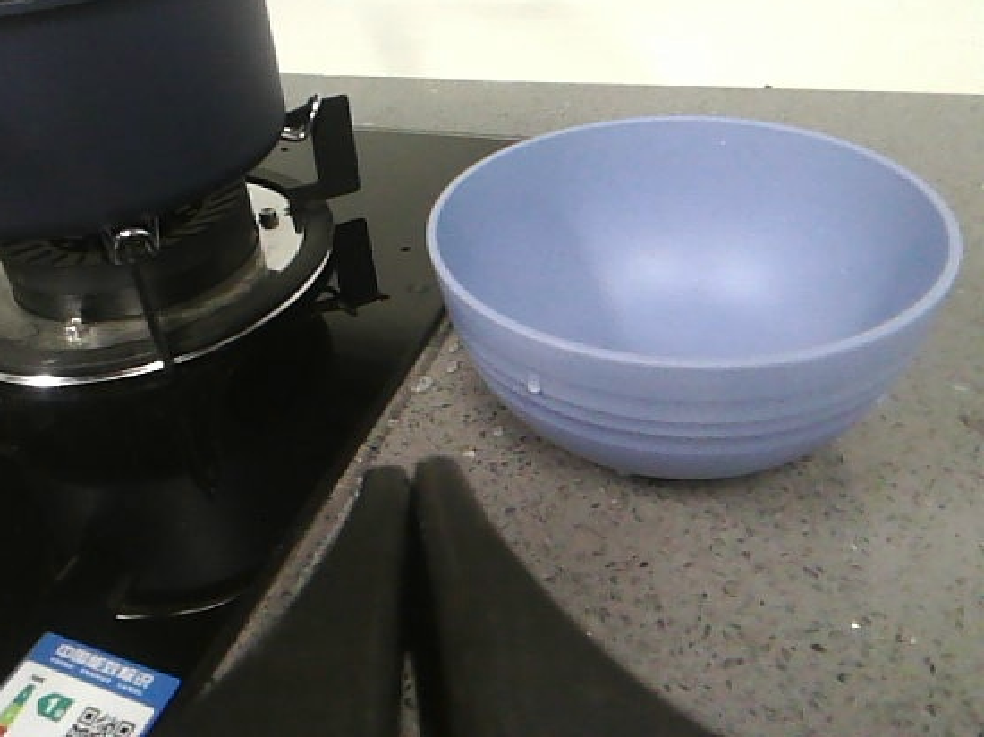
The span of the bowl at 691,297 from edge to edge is 121 mm.
